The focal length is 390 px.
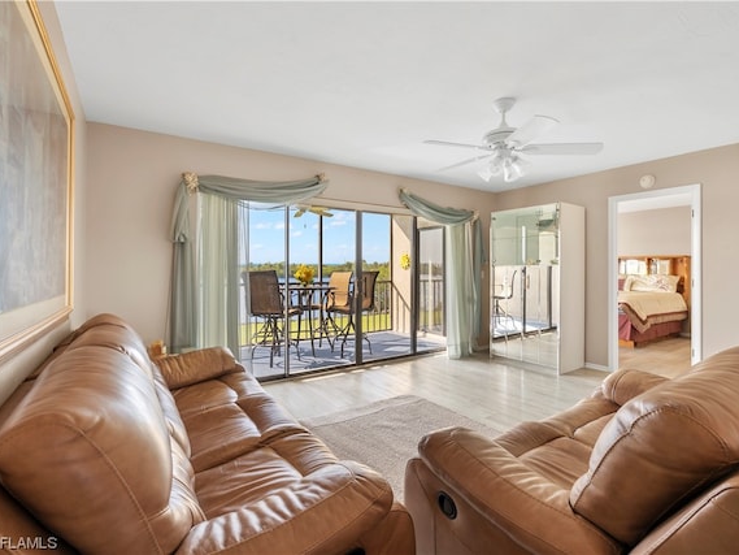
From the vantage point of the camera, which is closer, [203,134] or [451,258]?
[203,134]

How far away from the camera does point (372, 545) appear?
103cm

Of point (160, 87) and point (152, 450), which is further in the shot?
point (160, 87)

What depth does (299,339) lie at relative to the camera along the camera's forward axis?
4.91 m

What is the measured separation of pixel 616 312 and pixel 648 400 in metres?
4.25

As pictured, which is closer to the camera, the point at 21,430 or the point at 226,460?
the point at 21,430

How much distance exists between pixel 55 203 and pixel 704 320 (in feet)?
16.9

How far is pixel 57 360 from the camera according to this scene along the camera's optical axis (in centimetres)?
112

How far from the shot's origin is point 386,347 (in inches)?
231

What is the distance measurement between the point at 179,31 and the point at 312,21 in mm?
700

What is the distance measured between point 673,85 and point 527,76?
101 centimetres

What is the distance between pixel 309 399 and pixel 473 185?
12.0 ft

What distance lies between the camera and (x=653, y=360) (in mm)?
4968

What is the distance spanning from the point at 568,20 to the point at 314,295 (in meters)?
4.08

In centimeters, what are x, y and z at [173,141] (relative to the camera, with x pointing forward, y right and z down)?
(359, -176, -123)

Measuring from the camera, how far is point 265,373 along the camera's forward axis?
426cm

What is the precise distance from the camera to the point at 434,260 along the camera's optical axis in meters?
5.89

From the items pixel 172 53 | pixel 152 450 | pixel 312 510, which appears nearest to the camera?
pixel 152 450

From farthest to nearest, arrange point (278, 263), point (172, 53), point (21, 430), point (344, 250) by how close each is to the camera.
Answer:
point (344, 250)
point (278, 263)
point (172, 53)
point (21, 430)

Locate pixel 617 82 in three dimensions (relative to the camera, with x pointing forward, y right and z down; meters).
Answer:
(2.41, 1.60, -1.25)

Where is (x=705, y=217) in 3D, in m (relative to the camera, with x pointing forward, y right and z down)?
(3.69, 3.35, -0.59)

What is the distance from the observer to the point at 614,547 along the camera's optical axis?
87 centimetres

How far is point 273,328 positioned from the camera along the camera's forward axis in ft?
14.3
